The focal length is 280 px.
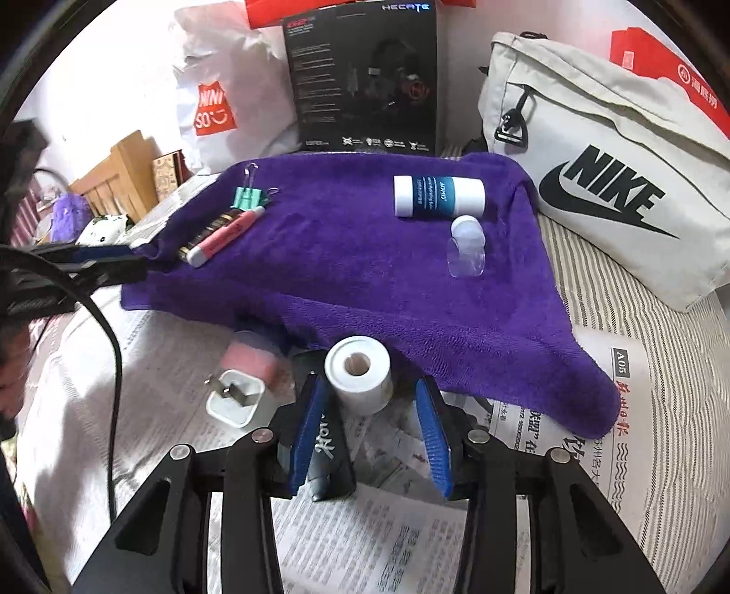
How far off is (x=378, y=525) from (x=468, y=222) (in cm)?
19.5

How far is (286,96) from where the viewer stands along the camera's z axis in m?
0.317

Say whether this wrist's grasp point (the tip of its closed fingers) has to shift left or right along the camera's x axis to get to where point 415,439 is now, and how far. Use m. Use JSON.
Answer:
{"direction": "right", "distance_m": 0.021}

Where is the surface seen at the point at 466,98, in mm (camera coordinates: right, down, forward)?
(140, -313, 311)

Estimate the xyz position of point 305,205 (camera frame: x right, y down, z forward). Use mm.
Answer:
(-66, -105, 262)

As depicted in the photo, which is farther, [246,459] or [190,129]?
[190,129]

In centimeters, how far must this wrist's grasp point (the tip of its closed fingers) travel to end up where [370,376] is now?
1.4

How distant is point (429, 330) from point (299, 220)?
18.0 cm

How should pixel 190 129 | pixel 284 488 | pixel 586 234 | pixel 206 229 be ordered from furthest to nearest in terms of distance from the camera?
pixel 190 129 > pixel 206 229 > pixel 586 234 > pixel 284 488

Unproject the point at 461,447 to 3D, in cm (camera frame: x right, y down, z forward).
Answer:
(2.5, 3.7, 6.8)

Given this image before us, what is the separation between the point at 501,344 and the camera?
0.112 m

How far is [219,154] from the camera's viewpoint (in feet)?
1.138

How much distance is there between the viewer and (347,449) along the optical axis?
4.69 inches

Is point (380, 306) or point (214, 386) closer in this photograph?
point (214, 386)

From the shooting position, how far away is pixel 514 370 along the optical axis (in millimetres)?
115

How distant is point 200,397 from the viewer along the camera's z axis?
14.5 centimetres

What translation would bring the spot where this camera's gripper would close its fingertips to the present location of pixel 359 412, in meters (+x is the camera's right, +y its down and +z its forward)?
(-0.007, 0.013, 0.003)

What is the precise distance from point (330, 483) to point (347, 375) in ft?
0.163

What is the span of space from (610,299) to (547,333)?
0.130 meters

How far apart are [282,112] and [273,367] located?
15.29 inches

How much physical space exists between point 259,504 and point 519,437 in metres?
0.124

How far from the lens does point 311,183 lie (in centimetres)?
28.4

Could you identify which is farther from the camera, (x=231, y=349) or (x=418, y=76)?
(x=418, y=76)

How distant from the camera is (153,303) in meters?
0.193

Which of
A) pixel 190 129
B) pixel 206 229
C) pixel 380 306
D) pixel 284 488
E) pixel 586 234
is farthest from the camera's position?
pixel 190 129

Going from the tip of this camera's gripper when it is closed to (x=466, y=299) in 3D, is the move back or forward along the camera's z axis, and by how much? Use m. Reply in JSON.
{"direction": "forward", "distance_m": 0.042}

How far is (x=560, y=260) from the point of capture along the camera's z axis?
198mm
